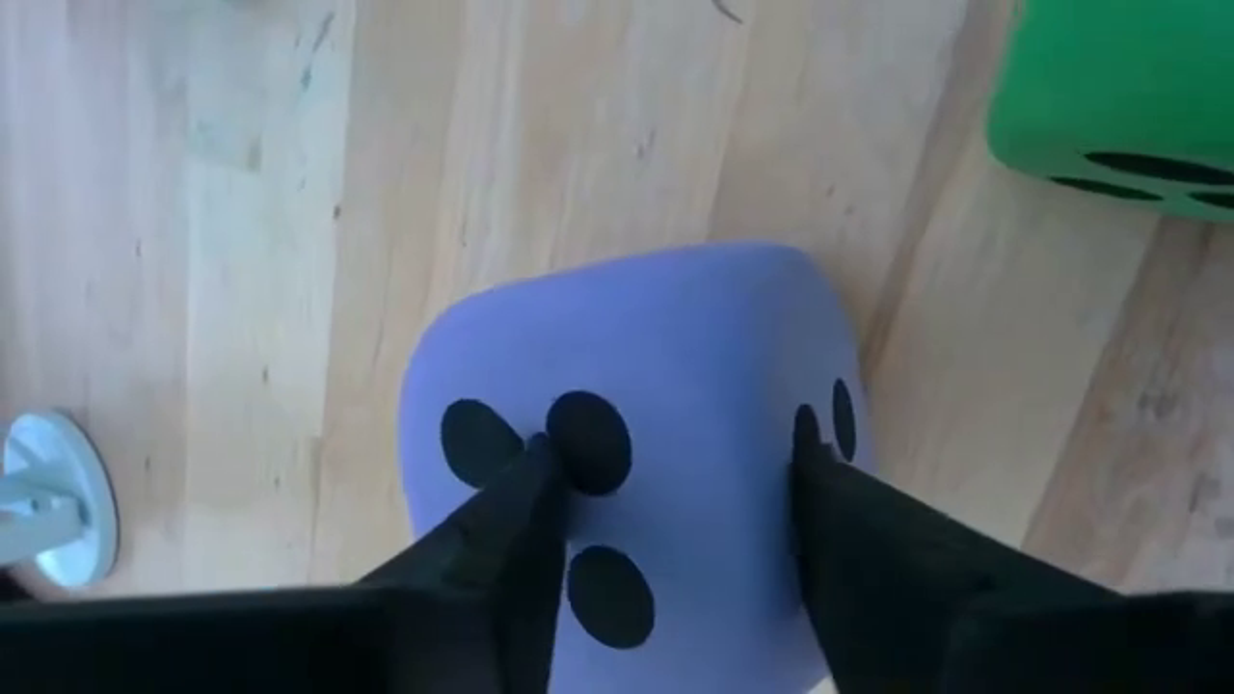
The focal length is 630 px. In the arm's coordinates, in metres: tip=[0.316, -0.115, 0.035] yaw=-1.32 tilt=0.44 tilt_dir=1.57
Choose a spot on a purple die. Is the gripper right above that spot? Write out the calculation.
Purple die: at (637, 367)
Spot straight below the gripper: (679, 463)
Gap right in the image ≈ -0.002 m
Gap up in the image ≈ 0.021 m
Image right, in the arm's axes = (cos(yaw), sin(yaw)) = (cos(-1.32), sin(-1.32)) = (0.248, -0.969)
Image up, in the arm's axes = (-sin(yaw), cos(yaw)) = (0.969, 0.248)
Move = gap right × image right + gap up × image up = -0.002 × (0.248, -0.969) + 0.021 × (0.969, 0.248) = (0.020, 0.007) m
Target = tip + move = (0.316, -0.115) + (0.020, 0.007) = (0.336, -0.108) m
Distance to move = √(0.020² + 0.007²) = 0.021 m
Lined up (within 0.02 m)? 0.021 ≥ 0.02, so no
